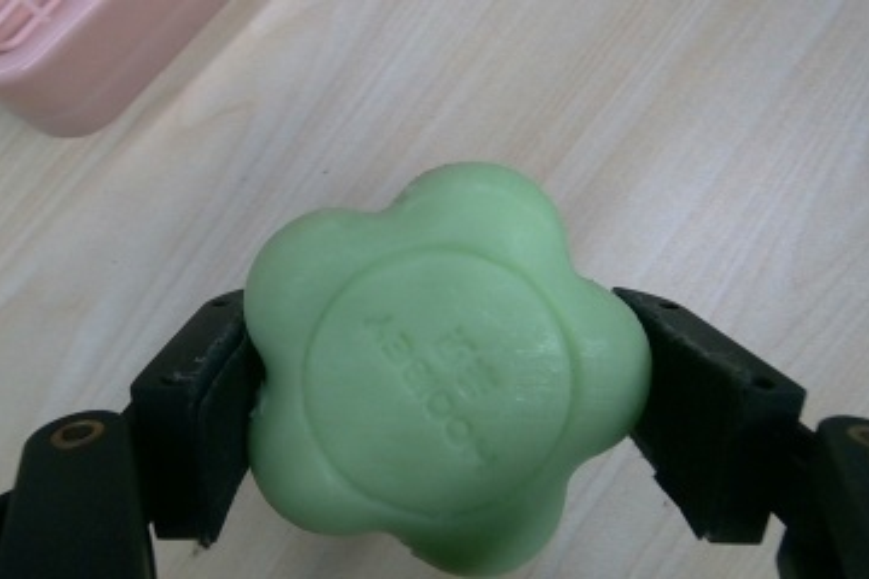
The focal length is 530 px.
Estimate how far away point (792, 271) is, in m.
0.156
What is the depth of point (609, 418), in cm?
7.7
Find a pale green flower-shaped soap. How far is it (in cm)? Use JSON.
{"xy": [457, 358], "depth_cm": 7.2}
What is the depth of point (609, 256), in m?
0.157
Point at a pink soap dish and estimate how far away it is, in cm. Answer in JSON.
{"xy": [61, 56], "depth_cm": 13.6}
